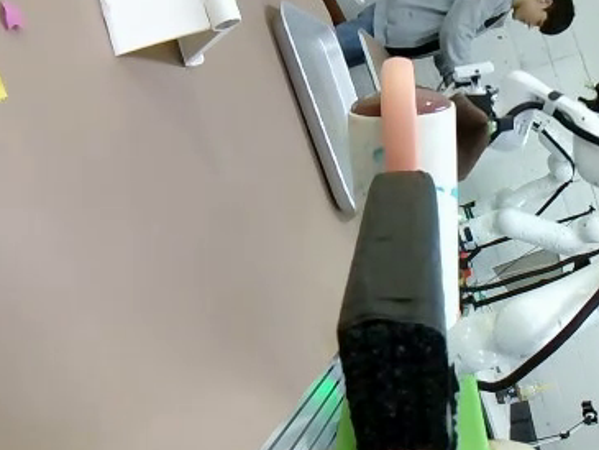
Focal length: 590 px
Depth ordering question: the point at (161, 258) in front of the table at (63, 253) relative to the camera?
no
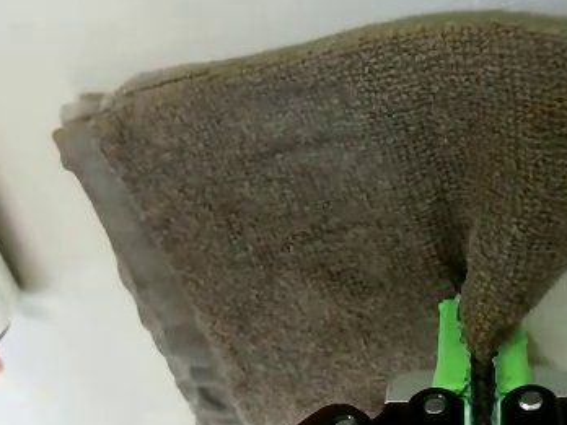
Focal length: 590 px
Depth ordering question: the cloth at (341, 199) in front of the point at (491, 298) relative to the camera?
no
